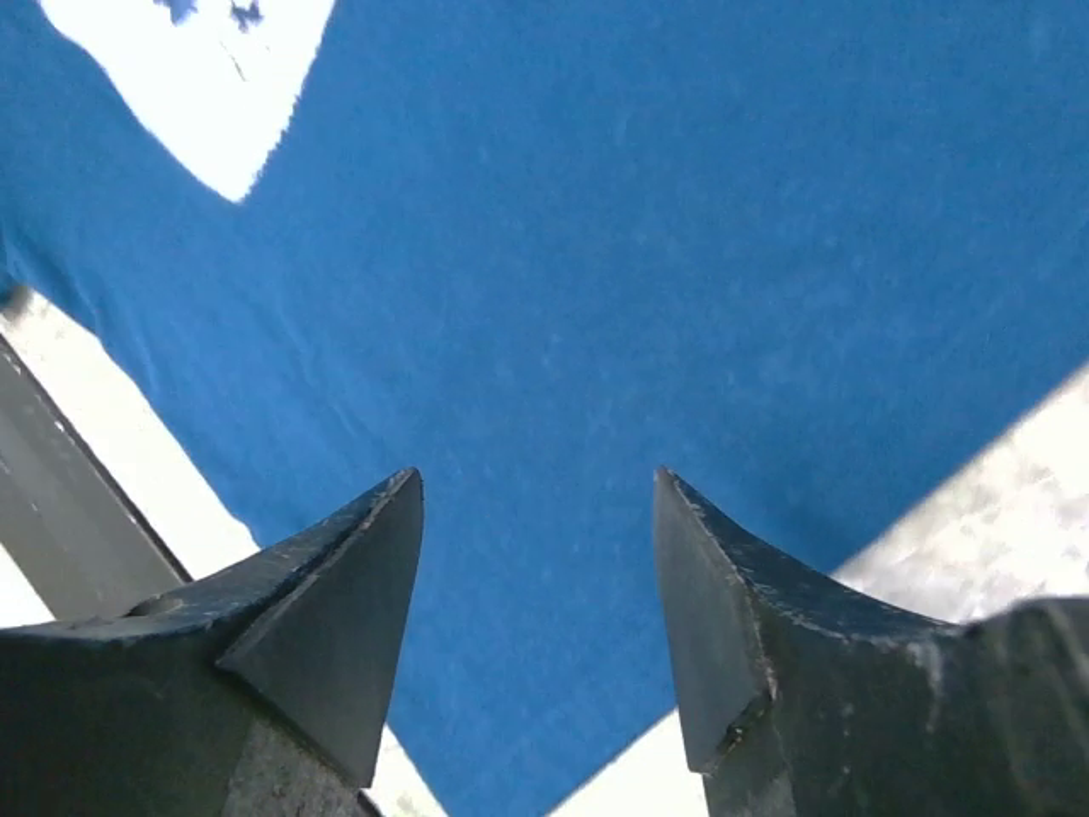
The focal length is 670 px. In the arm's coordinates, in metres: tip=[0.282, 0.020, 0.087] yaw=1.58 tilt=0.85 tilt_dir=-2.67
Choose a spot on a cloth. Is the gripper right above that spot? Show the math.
Cloth: at (550, 251)
Spot straight below the gripper: (653, 432)
Offset right in the image ≈ -0.036 m
Offset up in the image ≈ 0.058 m
Image right, in the arm's axes = (cos(yaw), sin(yaw)) = (cos(1.58), sin(1.58)) = (-0.009, 1.000)
Image up, in the arm's axes = (-sin(yaw), cos(yaw)) = (-1.000, -0.009)
Move = offset right × image right + offset up × image up = -0.036 × (-0.009, 1.000) + 0.058 × (-1.000, -0.009) = (-0.058, -0.037) m
Target = tip + move = (0.282, 0.020) + (-0.058, -0.037) = (0.224, -0.017) m
Distance to move = √((-0.058)² + (-0.037)²) = 0.069 m
Lined up (within 0.02 m)? 0.069 ≥ 0.02, so no
